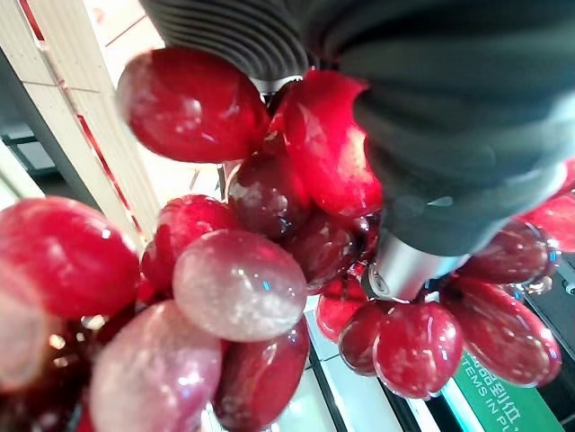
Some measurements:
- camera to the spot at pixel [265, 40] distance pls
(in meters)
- 0.066 meters.
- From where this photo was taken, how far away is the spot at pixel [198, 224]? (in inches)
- 3.2 inches.
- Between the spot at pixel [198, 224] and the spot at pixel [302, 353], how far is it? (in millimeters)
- 52 millimeters.
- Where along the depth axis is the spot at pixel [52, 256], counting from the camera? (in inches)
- 2.8 inches.
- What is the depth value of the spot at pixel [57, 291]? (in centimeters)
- 7.2 centimeters.
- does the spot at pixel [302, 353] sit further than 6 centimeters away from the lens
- Yep.
